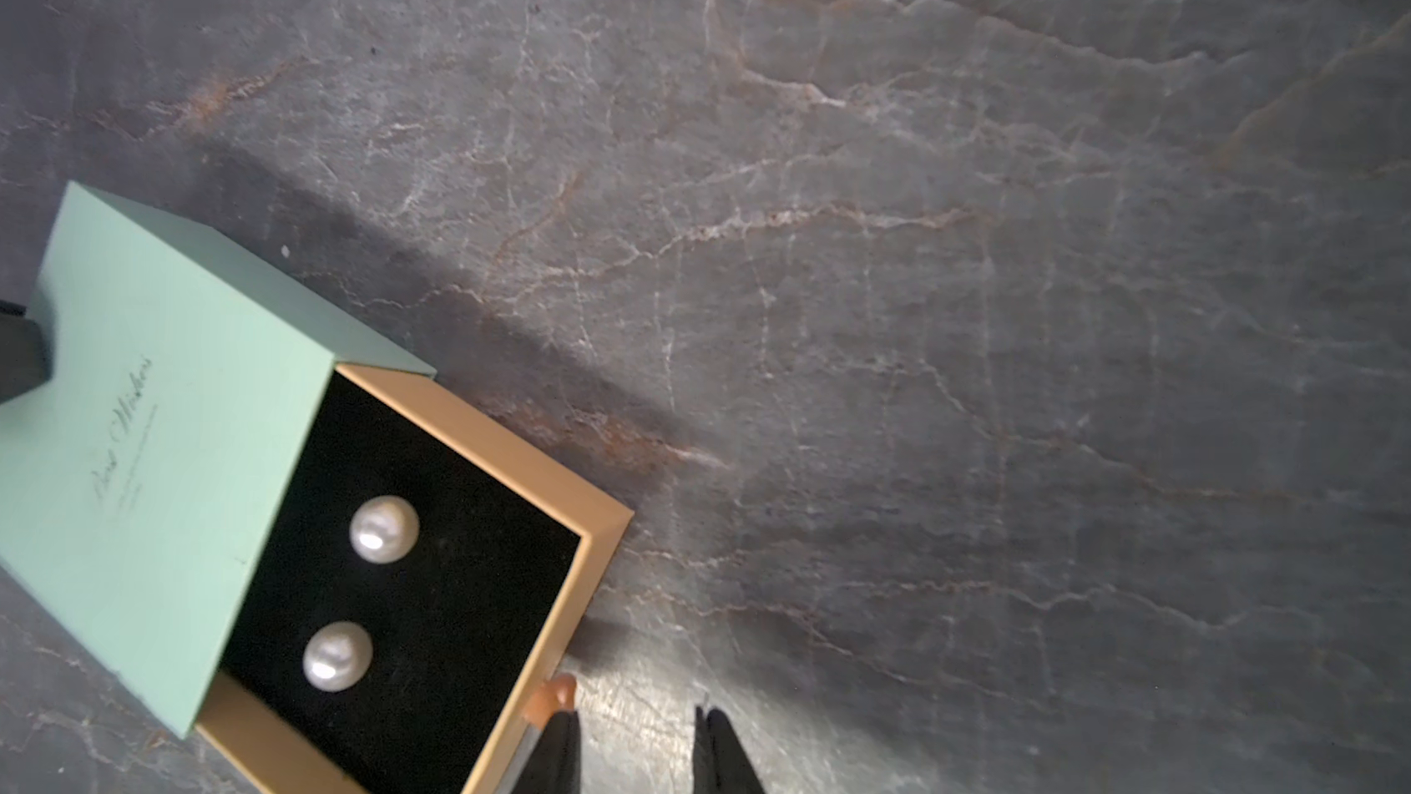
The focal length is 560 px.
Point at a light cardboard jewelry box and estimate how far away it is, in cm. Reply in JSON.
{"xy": [173, 481], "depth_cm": 12.5}
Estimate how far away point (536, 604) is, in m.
0.13
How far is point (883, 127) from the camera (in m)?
0.12
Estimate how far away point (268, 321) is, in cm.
11.7
